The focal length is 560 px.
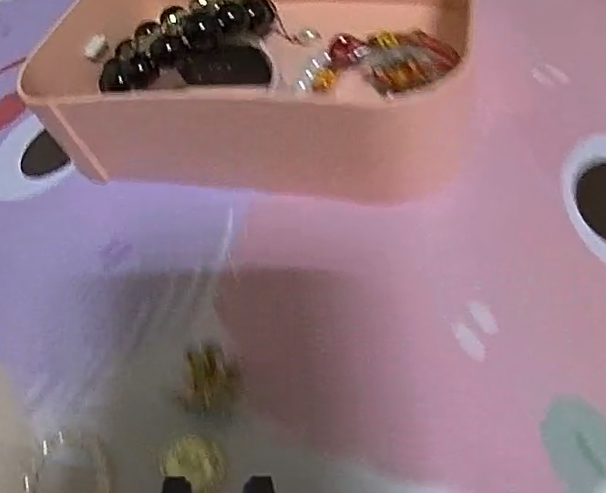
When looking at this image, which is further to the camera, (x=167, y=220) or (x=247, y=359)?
(x=167, y=220)

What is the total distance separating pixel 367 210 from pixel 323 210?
15mm

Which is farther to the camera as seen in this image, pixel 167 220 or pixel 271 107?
pixel 167 220

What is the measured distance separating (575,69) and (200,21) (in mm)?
157

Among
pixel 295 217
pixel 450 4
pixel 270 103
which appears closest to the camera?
pixel 270 103

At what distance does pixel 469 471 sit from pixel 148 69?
187 millimetres

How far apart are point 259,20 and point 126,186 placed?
3.62 inches

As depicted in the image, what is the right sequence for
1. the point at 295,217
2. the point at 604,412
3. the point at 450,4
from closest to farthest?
the point at 604,412 → the point at 295,217 → the point at 450,4

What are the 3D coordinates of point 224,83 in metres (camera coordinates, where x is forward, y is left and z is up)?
(0.235, 0.032, 0.072)

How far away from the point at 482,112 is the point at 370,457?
5.43 inches

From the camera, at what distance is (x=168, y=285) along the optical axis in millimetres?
188

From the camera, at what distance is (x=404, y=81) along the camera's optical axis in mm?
208

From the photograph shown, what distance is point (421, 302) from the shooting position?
0.167 metres

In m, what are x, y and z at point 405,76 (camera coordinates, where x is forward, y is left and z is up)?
(0.207, -0.040, 0.066)

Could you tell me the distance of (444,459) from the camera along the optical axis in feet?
0.457

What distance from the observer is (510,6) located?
0.246 metres

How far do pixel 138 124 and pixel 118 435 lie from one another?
0.349 feet

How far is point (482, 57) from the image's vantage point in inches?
8.91

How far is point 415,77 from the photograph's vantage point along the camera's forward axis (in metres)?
0.208

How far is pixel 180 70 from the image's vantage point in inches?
9.29

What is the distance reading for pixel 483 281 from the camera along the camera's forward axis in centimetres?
16.7

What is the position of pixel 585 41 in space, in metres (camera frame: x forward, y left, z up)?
(0.225, -0.133, 0.100)

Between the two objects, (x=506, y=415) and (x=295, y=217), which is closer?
(x=506, y=415)
